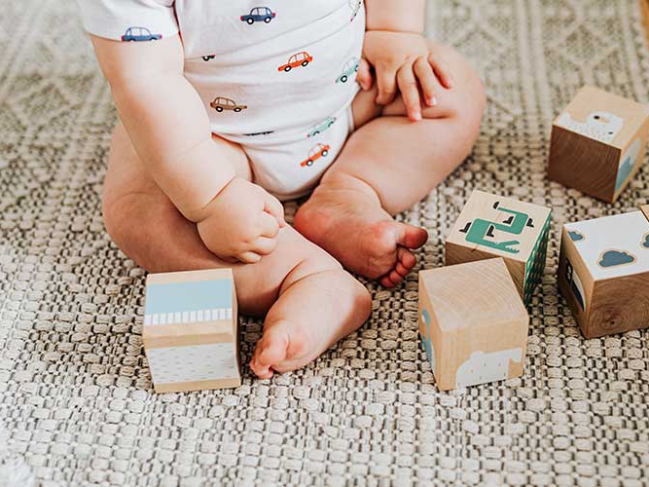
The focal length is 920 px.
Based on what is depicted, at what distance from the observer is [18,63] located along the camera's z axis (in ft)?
4.01

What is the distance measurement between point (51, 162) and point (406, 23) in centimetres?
44

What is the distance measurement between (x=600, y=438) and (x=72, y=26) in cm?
91

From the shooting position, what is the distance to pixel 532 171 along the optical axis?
1.02 meters

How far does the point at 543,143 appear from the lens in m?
1.06

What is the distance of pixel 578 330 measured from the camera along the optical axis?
2.76ft

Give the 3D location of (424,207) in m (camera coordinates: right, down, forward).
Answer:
(0.11, -0.04, 0.99)

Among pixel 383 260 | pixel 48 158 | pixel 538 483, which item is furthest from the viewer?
pixel 48 158

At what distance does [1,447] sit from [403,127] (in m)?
0.50

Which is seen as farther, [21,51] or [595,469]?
[21,51]

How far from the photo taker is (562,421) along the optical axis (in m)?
0.77

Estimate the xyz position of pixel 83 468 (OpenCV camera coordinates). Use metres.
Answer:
(-0.20, 0.18, 0.75)

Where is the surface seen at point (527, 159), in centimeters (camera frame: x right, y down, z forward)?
(23, -10, 104)

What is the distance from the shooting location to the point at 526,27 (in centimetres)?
123

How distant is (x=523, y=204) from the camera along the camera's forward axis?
867 mm

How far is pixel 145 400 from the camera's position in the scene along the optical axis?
31.7 inches

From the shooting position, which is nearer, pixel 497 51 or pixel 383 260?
pixel 383 260

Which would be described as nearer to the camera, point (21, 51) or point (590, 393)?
point (590, 393)

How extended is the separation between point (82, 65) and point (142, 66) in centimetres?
47

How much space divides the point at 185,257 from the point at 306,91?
205mm

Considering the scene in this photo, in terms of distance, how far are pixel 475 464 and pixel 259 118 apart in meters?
0.39

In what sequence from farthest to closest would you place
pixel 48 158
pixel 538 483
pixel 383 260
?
pixel 48 158 → pixel 383 260 → pixel 538 483

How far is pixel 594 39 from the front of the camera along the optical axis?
1.20m
